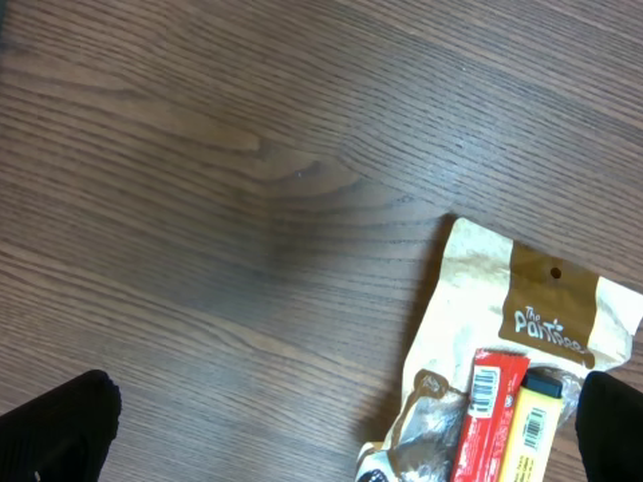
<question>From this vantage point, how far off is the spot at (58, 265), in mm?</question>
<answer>297 millimetres</answer>
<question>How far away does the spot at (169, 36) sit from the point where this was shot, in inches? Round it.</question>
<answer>10 inches</answer>
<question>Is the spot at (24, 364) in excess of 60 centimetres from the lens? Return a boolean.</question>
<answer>false</answer>
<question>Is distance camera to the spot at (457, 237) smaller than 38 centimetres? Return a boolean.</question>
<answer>true</answer>
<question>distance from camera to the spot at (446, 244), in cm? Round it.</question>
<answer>26 centimetres</answer>
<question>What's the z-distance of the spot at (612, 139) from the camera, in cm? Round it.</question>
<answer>27 centimetres</answer>
